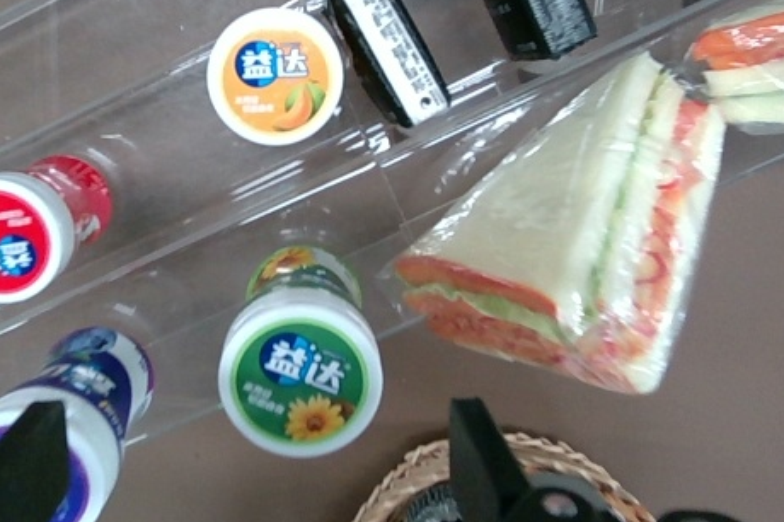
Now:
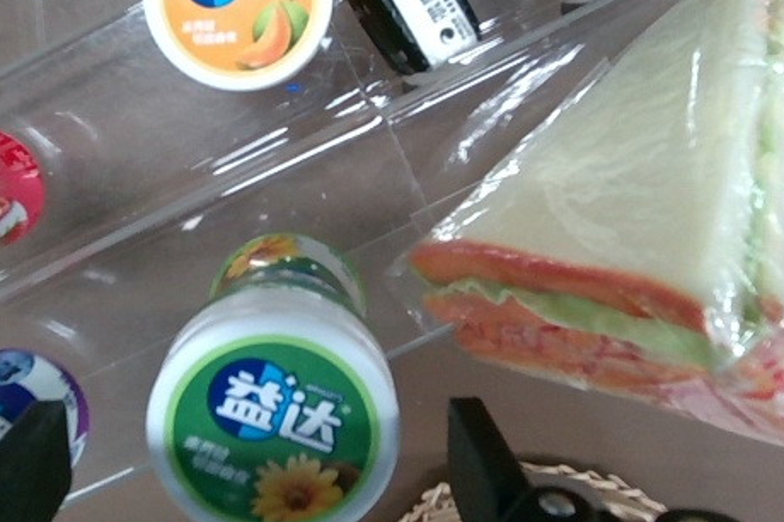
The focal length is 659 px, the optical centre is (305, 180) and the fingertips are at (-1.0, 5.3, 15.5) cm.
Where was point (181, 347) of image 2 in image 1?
[241, 326]
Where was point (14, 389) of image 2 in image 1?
[106, 356]
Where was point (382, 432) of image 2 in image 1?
[370, 383]
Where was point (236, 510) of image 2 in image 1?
[275, 431]
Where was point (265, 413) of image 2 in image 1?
[296, 368]
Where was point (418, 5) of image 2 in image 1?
[405, 80]
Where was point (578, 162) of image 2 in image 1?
[508, 206]
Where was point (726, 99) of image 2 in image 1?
[596, 173]
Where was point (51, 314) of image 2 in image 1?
[125, 302]
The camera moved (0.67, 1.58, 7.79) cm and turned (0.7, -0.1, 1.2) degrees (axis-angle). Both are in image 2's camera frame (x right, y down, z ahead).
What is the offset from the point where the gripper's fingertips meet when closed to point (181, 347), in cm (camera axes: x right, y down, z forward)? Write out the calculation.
In image 1: (241, 326)
Lens distortion: small
Without the rotation = (241, 326) rotated by (-0.7, 0.1, -1.2) degrees = (245, 336)
Parallax in x = 245 - 181 = 64 px
Pixels from centre = 245 - 305 = -60 px
Depth = (focal length · move right - pixels from centre · move ahead) / parallax = (659 · 0.67 - (-60) · 7.79) / 64 = (441.53 - (-467.4)) / 64 = 908.93 / 64 = 14.2 cm
Right of the camera = (x - centre x) · depth / focal length = (181 - 305) · 14.2 / 659 = -2.7 cm
Down from the camera = (y - centre y) · depth / focal length = (347 - 180) · 14.2 / 659 = 3.6 cm
From the fingertips = (right, down, depth) - fingertips = (-2.7, 3.6, 14.2) - (-1.0, 5.3, 15.5) = (-1.7, -1.7, -1.3) cm
Is that point where the fingertips would close? no
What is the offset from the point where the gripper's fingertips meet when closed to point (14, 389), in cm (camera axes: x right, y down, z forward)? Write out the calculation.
In image 1: (106, 356)
Lens distortion: small
Without the rotation = (106, 356) rotated by (-0.7, 0.1, -1.2) degrees = (110, 369)
Parallax in x = 110 - 14 = 96 px
Pixels from centre = 110 - 305 = -195 px
Depth = (focal length · move right - pixels from centre · move ahead) / parallax = (659 · 0.67 - (-195) · 7.79) / 96 = (441.53 - (-1519.05)) / 96 = 1960.58 / 96 = 20.4 cm
Right of the camera ≈ -9.1 cm
Down from the camera ≈ 6.6 cm
From the fingertips = (right, down, depth) - fingertips = (-9.1, 6.6, 20.4) - (-1.0, 5.3, 15.5) = (-8.1, 1.3, 4.9) cm
Is that point where the fingertips would close? no
